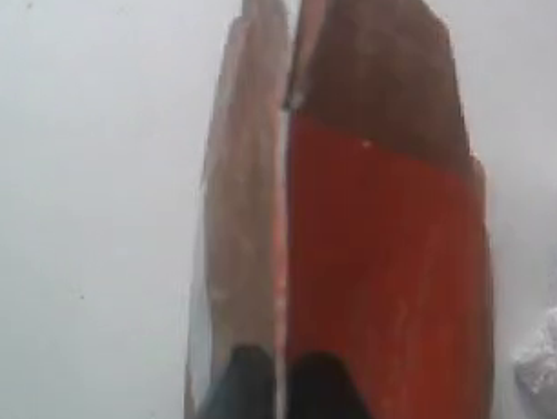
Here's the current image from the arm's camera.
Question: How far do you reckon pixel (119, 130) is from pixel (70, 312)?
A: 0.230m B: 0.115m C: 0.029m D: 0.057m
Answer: D

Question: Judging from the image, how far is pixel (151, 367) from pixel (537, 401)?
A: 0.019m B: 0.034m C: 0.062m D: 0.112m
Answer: D

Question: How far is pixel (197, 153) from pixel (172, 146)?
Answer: 0.008m.

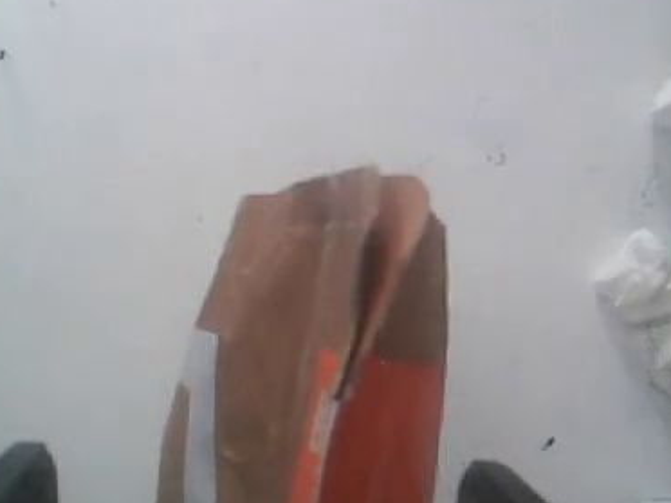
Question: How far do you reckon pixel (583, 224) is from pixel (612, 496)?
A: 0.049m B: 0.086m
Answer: B

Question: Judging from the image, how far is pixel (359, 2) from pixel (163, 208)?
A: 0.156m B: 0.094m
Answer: B

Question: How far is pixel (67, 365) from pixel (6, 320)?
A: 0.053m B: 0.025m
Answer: B

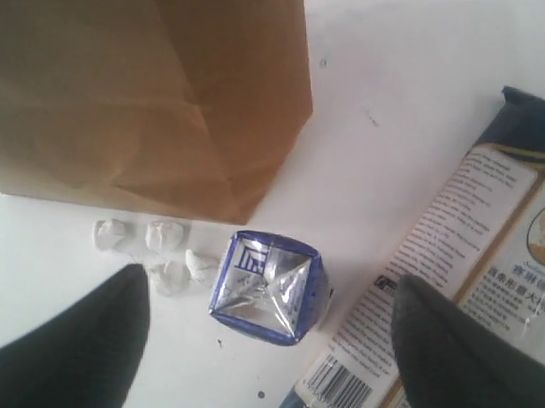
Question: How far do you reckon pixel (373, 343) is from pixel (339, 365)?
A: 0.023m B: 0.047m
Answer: A

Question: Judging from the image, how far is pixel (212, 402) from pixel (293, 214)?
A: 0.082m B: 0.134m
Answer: B

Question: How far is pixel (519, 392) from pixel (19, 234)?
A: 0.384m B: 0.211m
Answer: A

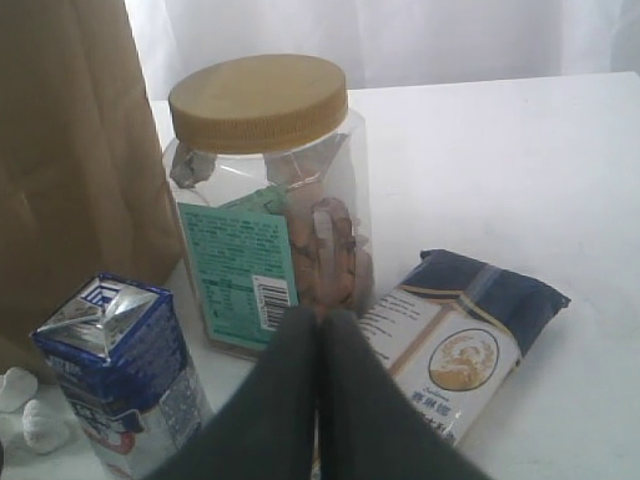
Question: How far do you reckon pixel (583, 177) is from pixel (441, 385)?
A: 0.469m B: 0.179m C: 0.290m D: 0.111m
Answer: C

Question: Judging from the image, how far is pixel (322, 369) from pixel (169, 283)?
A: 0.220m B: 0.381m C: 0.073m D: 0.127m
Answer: B

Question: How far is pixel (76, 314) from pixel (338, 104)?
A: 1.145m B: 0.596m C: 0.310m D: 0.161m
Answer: D

